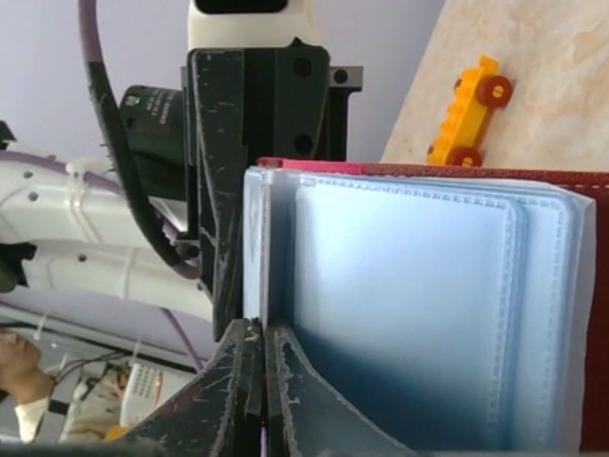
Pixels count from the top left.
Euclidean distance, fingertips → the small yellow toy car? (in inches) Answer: 16.4 in
